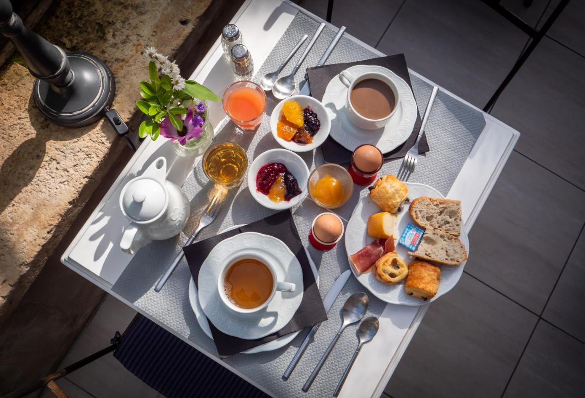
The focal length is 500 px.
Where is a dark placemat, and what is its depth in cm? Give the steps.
Position in the image: (310, 285)
Edges: (252, 223), (278, 336)
Size in pixels = √((278 - 252)² + (336 - 223)²) = 116 px
Physical size ≈ 19.8 cm
Distance = focal length · physical size / size in pixels = 500 · 19.8 / 116 = 85.3 cm
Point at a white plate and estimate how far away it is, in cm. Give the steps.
Position in the image: (364, 239)
Edges: (360, 200), (434, 299)
Size in pixels = √((434 - 360)² + (299 - 200)²) = 124 px
Physical size ≈ 21.2 cm
Distance = focal length · physical size / size in pixels = 500 · 21.2 / 124 = 85.5 cm
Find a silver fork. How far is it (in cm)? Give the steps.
Position in the image: (202, 224)
Edges: (156, 291), (219, 196)
Size in pixels = √((219 - 156)² + (291 - 196)²) = 114 px
Physical size ≈ 19.8 cm
Distance = focal length · physical size / size in pixels = 500 · 19.8 / 114 = 86.8 cm
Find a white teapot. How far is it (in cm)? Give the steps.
Position in the image: (151, 208)
Edges: (135, 252), (165, 160)
Size in pixels = √((165 - 135)² + (252 - 160)²) = 97 px
Physical size ≈ 15.0 cm
Distance = focal length · physical size / size in pixels = 500 · 15.0 / 97 = 77.3 cm
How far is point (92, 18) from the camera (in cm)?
103.0
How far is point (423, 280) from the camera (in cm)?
81.5
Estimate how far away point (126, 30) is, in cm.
103.5
